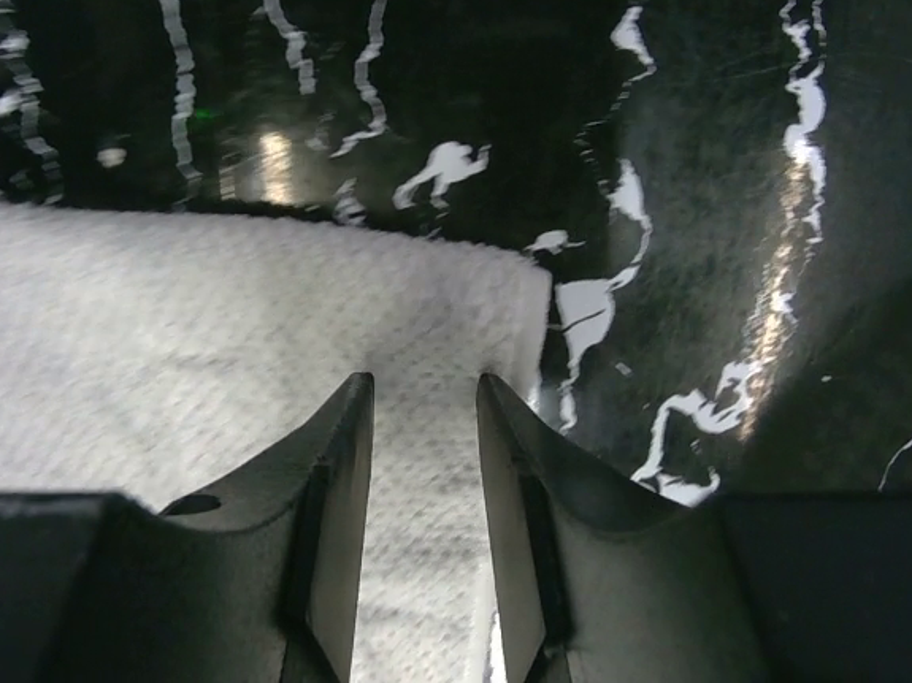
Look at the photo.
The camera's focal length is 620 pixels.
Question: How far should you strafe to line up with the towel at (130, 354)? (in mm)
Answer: 74 millimeters left.

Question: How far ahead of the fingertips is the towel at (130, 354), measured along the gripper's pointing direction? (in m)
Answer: 0.011 meters.

